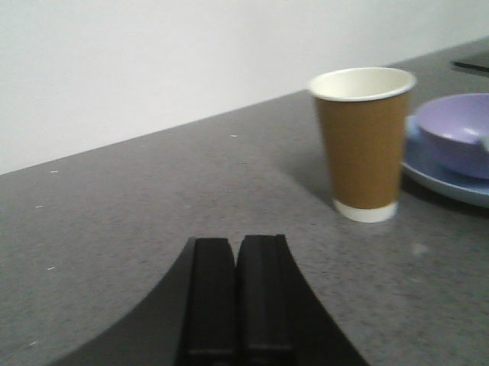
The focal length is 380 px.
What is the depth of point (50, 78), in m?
0.60
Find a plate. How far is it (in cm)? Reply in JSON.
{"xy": [464, 191], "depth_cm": 34.1}
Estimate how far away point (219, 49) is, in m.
0.68
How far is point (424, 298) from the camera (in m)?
0.28
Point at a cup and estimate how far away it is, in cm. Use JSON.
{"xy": [362, 101], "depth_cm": 30.1}
